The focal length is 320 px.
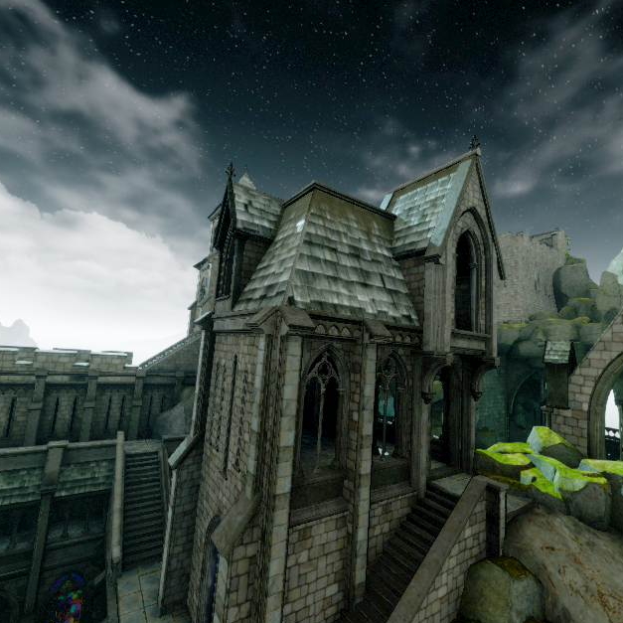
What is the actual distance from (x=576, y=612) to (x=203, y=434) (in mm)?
14285

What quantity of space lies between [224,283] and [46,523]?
1611 cm

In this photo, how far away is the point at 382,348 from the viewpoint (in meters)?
12.6

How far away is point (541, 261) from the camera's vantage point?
44.9 metres

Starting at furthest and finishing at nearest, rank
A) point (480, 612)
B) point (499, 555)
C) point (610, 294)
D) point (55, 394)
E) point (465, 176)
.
point (610, 294)
point (55, 394)
point (465, 176)
point (499, 555)
point (480, 612)

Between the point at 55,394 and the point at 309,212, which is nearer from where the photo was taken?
the point at 309,212

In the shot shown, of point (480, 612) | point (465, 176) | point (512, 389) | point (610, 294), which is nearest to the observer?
point (480, 612)

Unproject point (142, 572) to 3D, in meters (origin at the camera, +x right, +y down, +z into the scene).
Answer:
(-8.35, 12.90, 15.77)

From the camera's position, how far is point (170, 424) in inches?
952

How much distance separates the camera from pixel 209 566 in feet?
42.8

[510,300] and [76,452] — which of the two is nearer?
[76,452]

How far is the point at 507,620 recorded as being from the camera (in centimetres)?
929

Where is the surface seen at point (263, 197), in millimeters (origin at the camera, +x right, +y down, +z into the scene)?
(-2375, -5696, 15777)

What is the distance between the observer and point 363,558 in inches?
421

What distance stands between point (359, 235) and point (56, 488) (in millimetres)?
20560

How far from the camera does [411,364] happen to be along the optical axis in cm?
1355

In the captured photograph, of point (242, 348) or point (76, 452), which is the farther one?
point (76, 452)

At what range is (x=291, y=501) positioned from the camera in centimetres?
938

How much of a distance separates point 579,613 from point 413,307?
1074cm

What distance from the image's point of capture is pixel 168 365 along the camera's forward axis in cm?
2519

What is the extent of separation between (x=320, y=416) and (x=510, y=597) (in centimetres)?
754

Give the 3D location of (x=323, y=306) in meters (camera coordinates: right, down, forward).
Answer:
(0.40, -0.18, 10.83)

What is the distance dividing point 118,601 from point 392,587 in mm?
12266
